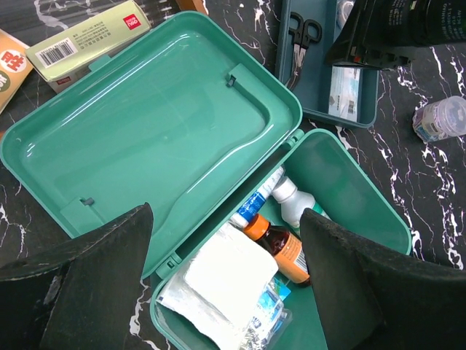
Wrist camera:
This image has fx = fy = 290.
The answer for where the lid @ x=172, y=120 is vertically in the image relative to the white bottle @ x=295, y=200 is up.
For the white bottle @ x=295, y=200 to get to the lid, it must be dragged across the image to the left.
From the camera's view, the brown bottle @ x=275, y=240 is located, with respect to the hand, on the right.
In this shot, the vertical image direction of the lid with respect to the brown bottle @ x=275, y=240 is up.
